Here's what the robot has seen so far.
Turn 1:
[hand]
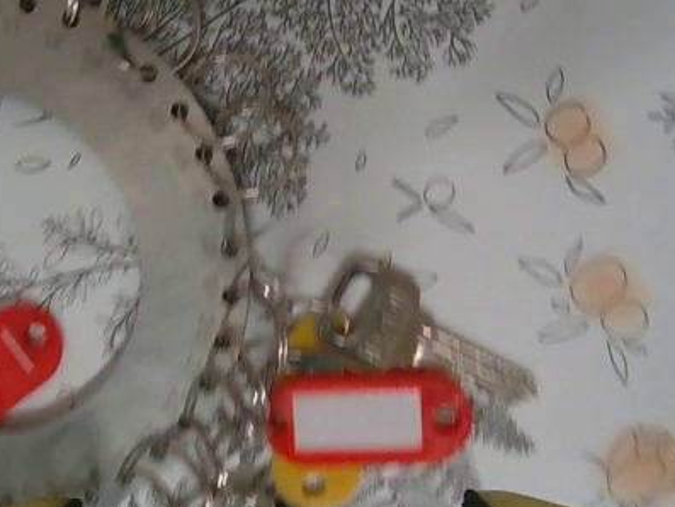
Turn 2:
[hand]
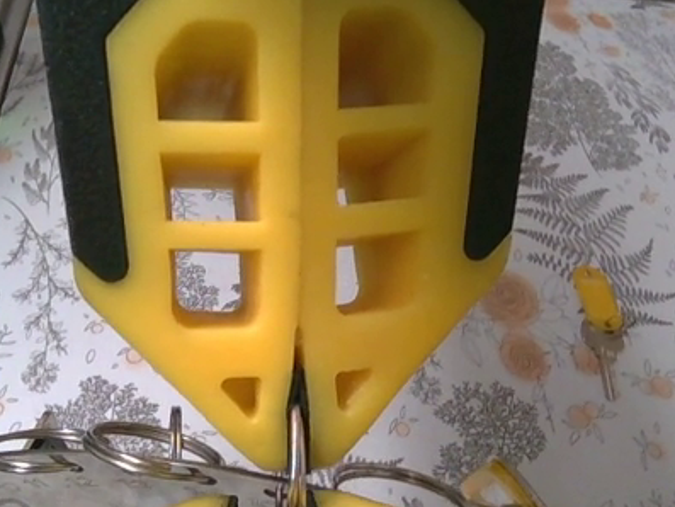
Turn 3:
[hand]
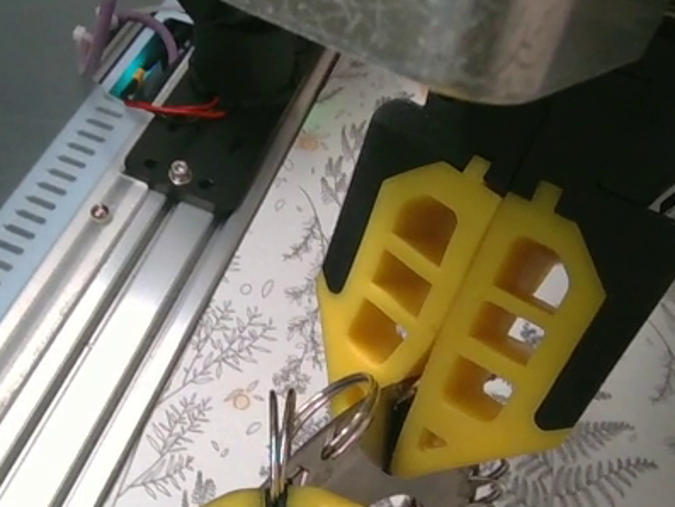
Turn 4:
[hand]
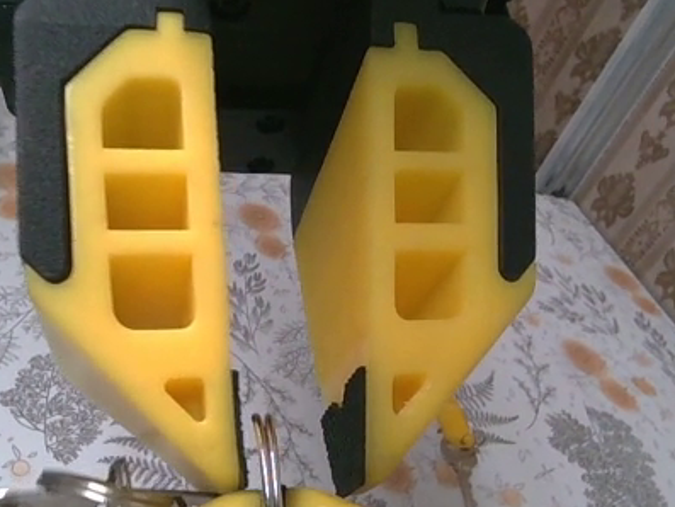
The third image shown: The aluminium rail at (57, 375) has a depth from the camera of 30.9 cm.
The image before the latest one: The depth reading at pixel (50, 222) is 35.4 cm.
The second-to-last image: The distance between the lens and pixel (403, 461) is 12.9 cm.
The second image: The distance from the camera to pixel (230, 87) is 7.9 cm.
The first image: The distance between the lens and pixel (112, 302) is 16.3 cm.
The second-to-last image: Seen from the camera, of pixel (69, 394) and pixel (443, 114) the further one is pixel (69, 394).
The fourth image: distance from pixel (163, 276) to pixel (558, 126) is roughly 87.0 cm
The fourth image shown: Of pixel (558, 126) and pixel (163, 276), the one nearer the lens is pixel (163, 276).
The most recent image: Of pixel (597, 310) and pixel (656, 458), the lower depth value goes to pixel (656, 458).
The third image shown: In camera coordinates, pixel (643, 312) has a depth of 10.0 cm.
